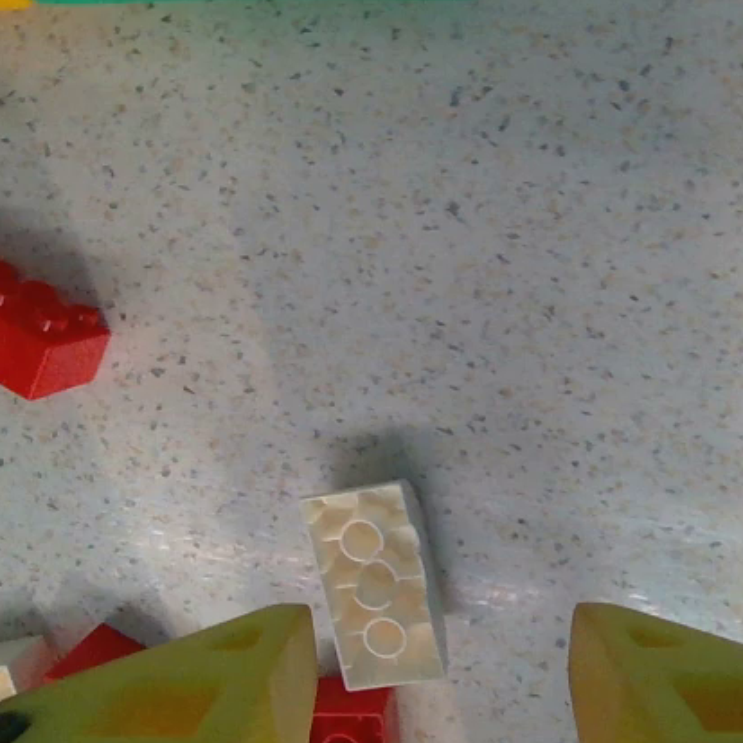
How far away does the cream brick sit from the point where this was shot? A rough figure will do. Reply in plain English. I'd say 8 inches.
